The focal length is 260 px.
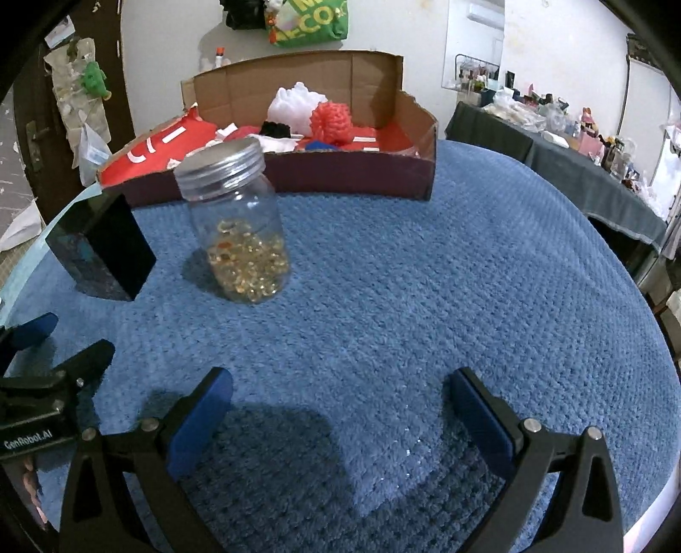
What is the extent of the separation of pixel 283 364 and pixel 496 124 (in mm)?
983

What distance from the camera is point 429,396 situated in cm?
10.0

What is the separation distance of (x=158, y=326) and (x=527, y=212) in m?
0.328

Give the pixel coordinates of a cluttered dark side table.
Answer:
[575, 149]

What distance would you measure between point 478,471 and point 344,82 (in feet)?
1.532

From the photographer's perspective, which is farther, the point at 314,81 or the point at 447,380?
the point at 314,81

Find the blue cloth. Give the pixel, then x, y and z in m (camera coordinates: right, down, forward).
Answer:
(468, 277), at (0.078, -0.011, 0.146)

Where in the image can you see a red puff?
(332, 123)

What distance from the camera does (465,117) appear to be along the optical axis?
84.5 cm

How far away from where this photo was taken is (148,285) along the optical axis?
0.464 feet

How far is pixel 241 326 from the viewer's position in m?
0.124

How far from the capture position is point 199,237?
4.21 inches

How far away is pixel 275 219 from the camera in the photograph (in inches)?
4.64

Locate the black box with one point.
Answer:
(102, 251)

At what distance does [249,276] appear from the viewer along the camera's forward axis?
4.91 inches

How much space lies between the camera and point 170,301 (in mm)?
133

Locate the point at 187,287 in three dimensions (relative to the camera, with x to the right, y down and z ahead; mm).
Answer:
(-94, -5, 140)

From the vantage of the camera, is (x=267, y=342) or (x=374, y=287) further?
(x=374, y=287)

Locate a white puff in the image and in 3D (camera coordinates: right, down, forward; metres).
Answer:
[298,104], at (-0.056, -0.251, 0.274)

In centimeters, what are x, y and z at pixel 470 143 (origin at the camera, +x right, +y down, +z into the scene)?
(53.6, -63.0, 84.9)

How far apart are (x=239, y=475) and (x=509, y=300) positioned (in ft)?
0.540

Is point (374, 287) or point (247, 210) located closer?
point (247, 210)
